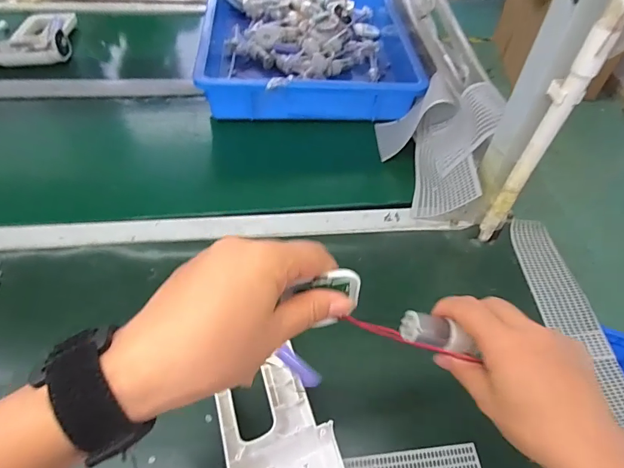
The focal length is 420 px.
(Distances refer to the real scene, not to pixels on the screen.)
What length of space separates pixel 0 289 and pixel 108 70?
797mm

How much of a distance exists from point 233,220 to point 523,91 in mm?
386

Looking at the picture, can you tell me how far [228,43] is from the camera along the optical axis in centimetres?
83.3

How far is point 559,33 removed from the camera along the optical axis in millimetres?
388

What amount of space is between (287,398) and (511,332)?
24.4cm

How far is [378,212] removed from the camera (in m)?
0.590

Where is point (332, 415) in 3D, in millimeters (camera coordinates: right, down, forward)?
(22, 187, 422)

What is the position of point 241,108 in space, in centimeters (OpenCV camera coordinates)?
(-11.0, -19.9, 67.7)

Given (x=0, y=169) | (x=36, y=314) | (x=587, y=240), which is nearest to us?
(x=36, y=314)

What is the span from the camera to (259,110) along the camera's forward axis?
26.70 inches

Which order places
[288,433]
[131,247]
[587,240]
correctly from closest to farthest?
[288,433], [131,247], [587,240]

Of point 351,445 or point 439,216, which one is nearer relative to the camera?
point 351,445

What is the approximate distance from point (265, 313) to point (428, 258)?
0.388 m

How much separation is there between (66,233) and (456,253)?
505mm

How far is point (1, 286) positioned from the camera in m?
0.506

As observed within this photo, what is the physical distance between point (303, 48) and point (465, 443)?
71.1 cm

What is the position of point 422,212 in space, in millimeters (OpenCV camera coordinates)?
(158, -30, 585)

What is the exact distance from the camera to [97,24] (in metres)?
1.031

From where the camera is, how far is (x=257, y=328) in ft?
0.661

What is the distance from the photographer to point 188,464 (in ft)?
1.389

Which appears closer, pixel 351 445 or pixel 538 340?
pixel 538 340

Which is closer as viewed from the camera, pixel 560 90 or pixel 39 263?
pixel 560 90

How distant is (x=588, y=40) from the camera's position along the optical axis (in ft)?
1.212
